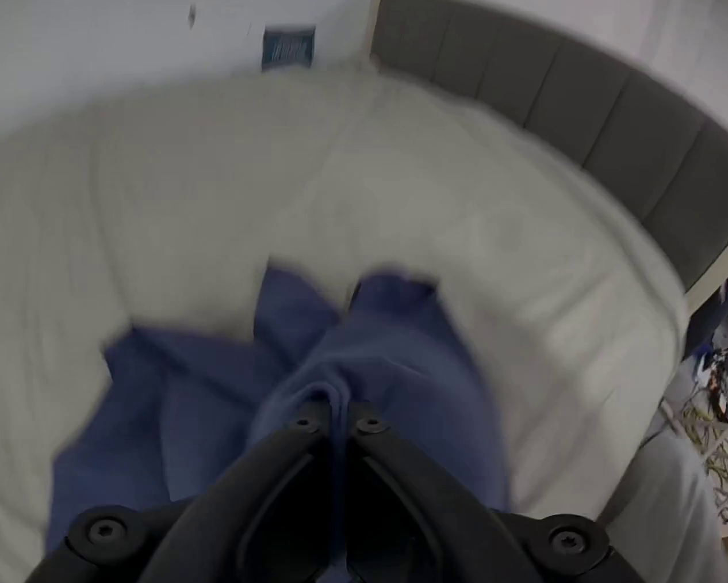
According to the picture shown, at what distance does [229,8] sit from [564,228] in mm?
989

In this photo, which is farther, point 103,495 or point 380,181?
point 380,181

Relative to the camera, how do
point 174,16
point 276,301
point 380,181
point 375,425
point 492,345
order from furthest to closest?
1. point 174,16
2. point 380,181
3. point 492,345
4. point 276,301
5. point 375,425

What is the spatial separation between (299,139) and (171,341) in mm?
354

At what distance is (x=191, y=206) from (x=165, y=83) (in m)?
0.572

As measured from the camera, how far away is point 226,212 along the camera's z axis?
0.326 meters

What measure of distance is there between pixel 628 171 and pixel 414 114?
430 mm

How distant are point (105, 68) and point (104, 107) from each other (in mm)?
261

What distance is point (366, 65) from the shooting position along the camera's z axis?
80.7 cm

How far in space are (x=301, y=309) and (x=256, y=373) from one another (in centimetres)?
6.4

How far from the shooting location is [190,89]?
0.552 m

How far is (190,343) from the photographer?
0.727ft

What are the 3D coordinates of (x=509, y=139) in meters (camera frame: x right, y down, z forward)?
(0.295, -0.293, 0.564)

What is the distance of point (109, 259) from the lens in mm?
255

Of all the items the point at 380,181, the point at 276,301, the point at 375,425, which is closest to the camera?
the point at 375,425

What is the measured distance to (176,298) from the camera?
0.829 feet

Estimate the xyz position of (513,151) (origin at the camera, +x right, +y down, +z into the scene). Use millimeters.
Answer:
(286, -256, 541)

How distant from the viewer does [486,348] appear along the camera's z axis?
293 millimetres

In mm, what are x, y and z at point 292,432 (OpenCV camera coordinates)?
(-20, 40, 87)

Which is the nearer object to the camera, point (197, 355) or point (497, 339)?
point (197, 355)

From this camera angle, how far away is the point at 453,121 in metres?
0.578

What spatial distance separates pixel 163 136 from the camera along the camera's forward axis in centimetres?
40.7
